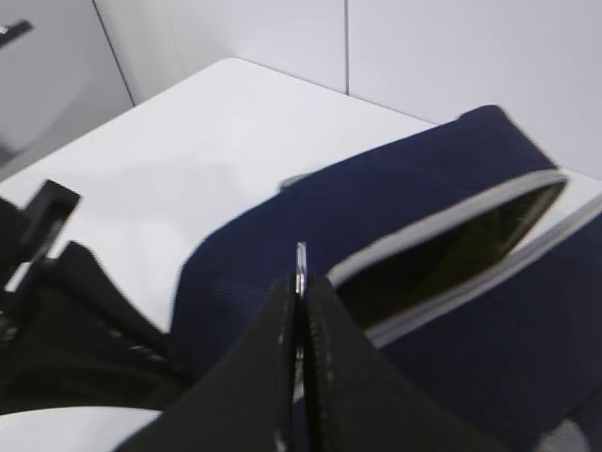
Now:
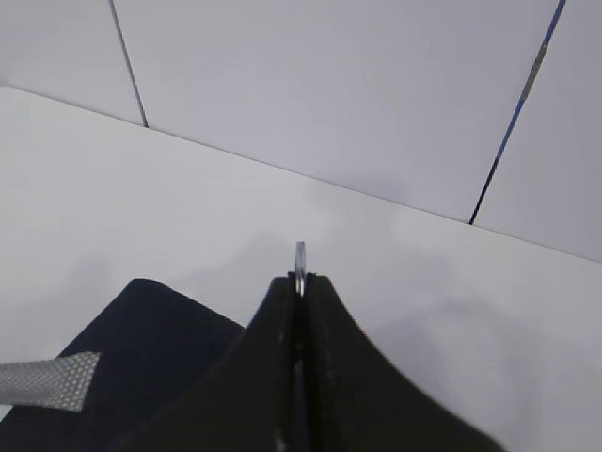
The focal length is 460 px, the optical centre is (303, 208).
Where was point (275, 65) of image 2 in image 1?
[486, 34]
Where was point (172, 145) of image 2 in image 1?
[368, 110]
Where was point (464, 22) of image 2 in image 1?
out of view
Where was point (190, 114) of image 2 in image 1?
[390, 82]
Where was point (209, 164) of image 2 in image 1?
[400, 127]
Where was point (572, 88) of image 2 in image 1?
out of view
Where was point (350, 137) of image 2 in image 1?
[550, 105]
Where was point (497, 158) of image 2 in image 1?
out of view
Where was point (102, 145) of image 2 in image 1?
[310, 106]
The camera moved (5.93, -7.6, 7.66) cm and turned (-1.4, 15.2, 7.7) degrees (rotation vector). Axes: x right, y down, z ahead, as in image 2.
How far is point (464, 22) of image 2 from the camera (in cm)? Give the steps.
Same point in image 1: out of view, so can't triangulate
Estimated depth ~ 34.7 cm
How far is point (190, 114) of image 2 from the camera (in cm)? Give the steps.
Same point in image 1: (390, 82)
Lens distortion: small
Corrected for the turn = (390, 82) rotated by (1.4, -15.2, -7.7) degrees = (249, 69)
Parallax in x = 249 - 190 = 59 px
Pixels from centre = 249 - 303 = -54 px
Depth = (focal length * move right - pixels from centre * move ahead) / parallax = (460 * 5.93 - (-54) * 7.66) / 59 = (2727.8 - (-413.64)) / 59 = 3141.44 / 59 = 53.2 cm
